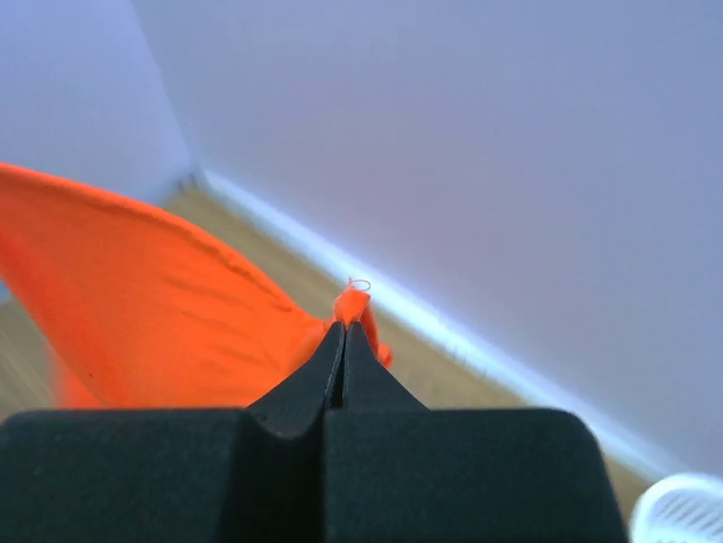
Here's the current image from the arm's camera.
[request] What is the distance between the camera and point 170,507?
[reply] 3.0 centimetres.
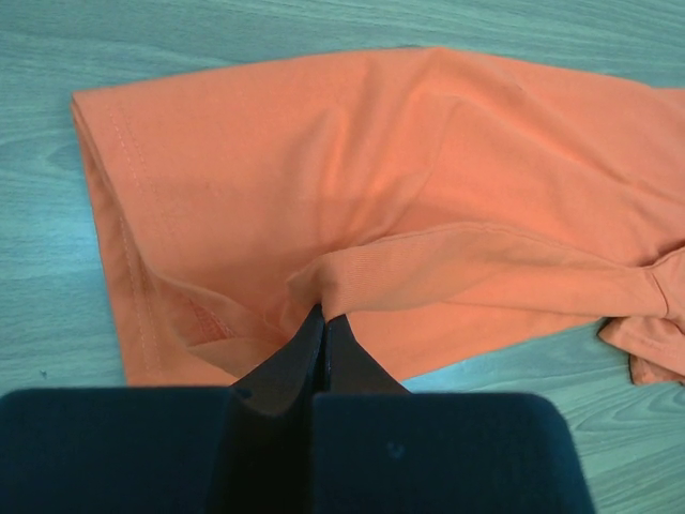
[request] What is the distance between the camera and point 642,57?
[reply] 36.5 centimetres.
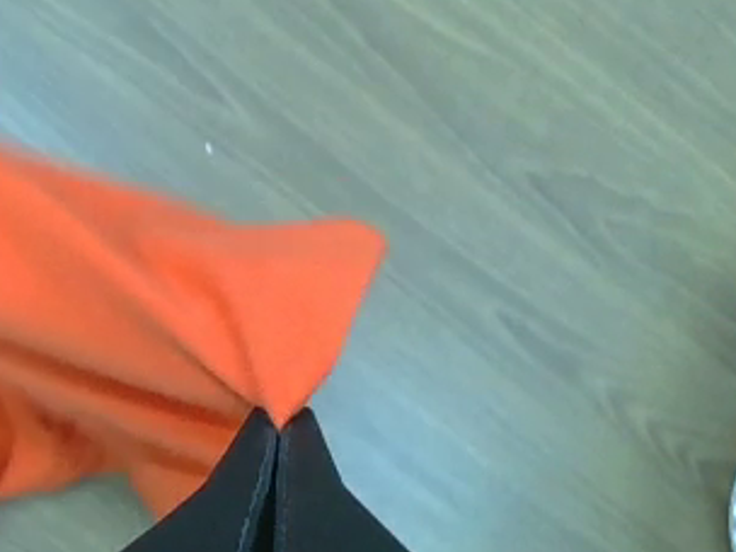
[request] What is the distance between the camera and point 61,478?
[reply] 33.7 centimetres.
